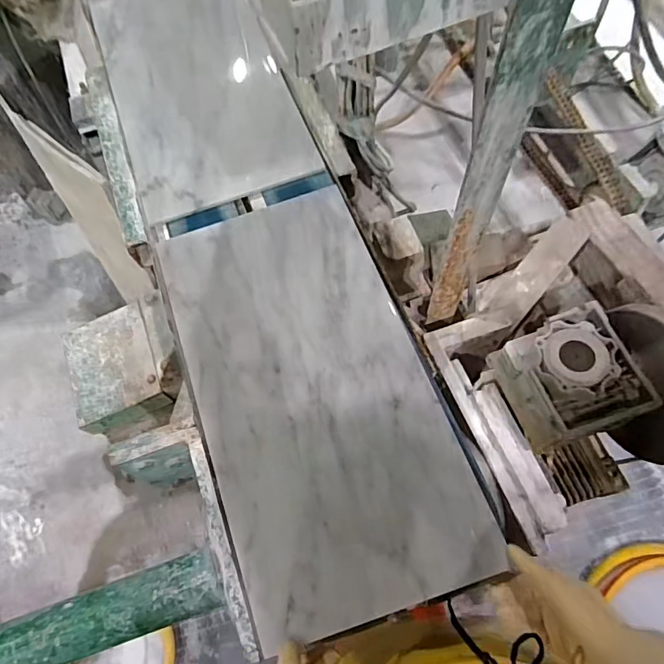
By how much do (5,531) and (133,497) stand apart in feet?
1.233

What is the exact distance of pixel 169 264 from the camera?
72.4 centimetres

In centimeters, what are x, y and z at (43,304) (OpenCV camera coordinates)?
(-101.5, -8.5, 159.2)

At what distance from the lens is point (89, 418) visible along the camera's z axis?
1.023 metres

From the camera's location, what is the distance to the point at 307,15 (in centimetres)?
31.7

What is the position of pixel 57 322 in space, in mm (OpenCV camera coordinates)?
(-953, -25, 1563)

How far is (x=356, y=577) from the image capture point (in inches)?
19.63

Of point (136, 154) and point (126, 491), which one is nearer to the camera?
point (136, 154)

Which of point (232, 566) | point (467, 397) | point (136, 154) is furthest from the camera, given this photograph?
point (136, 154)

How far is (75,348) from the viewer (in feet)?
3.656

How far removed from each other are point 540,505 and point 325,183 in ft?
1.919

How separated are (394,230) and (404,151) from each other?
1.109 m

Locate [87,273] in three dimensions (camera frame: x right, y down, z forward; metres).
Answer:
(-0.881, -0.198, 1.649)

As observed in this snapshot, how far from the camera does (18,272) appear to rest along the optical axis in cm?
165.7

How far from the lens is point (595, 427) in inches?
20.60

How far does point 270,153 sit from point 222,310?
0.306m

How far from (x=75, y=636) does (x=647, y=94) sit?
7.994 feet

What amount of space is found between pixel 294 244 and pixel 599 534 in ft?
3.792

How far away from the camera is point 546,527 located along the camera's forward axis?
21.73 inches

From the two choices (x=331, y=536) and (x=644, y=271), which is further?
(x=644, y=271)

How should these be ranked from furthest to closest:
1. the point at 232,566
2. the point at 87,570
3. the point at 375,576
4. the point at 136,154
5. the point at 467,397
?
the point at 87,570 > the point at 136,154 > the point at 467,397 > the point at 232,566 > the point at 375,576

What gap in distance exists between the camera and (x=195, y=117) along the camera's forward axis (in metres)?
0.879

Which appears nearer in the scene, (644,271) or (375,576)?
(375,576)
